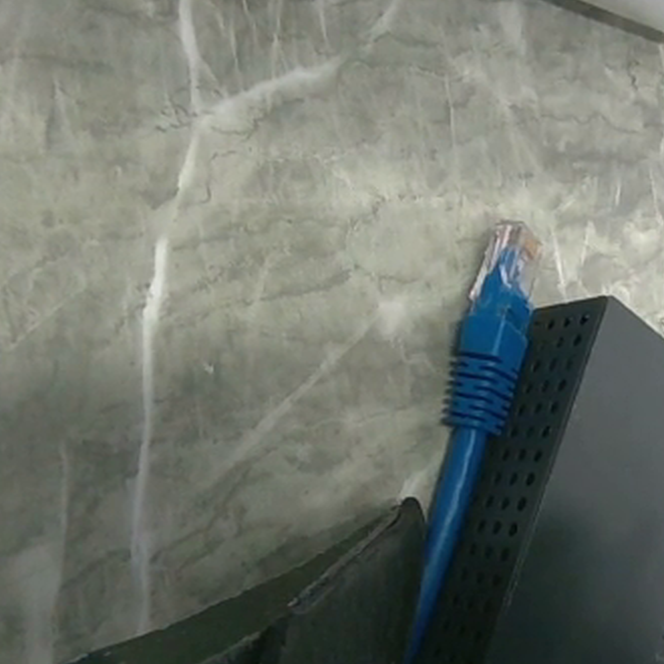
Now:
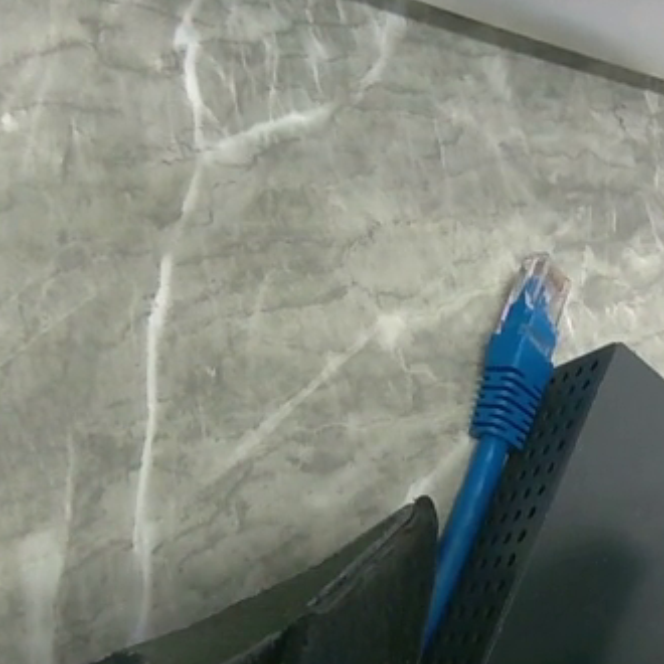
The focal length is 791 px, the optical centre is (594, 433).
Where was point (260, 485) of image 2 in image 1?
[258, 487]
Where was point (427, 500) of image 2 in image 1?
[413, 500]
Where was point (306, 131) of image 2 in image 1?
[311, 91]
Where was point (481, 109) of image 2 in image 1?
[494, 65]
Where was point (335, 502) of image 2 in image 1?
[331, 501]
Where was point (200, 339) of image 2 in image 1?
[197, 332]
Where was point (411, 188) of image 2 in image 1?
[418, 157]
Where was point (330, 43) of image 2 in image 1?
out of view
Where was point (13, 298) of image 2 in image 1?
out of view
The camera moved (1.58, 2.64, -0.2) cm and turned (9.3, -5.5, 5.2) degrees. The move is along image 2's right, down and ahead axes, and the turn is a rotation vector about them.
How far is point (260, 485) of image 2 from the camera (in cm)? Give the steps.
Match in image 1: (258, 487)
Lens distortion: small
Corrected for the turn = (258, 487) rotated by (-9.3, 5.5, -5.2) degrees = (349, 641)
Disparity in y = 641 - 485 = 156 px
Pixels from centre = 641 - 433 = 208 px
Depth = (focal length · move down - pixels from centre · move ahead) / disparity = (791 · 2.64 - 208 · (-0.2)) / 156 = (2088.24 - (-41.6)) / 156 = 2129.84 / 156 = 13.7 cm
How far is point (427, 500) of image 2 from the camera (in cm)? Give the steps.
Match in image 1: (413, 500)
Lens distortion: small
Corrected for the turn = (413, 500) rotated by (-9.3, 5.5, -5.2) degrees = (500, 643)
Disparity in y = 643 - 500 = 143 px
Pixels from centre = 643 - 433 = 210 px
Depth = (focal length · move down - pixels from centre · move ahead) / disparity = (791 · 2.64 - 210 · (-0.2)) / 143 = (2088.24 - (-42)) / 143 = 2130.24 / 143 = 14.9 cm
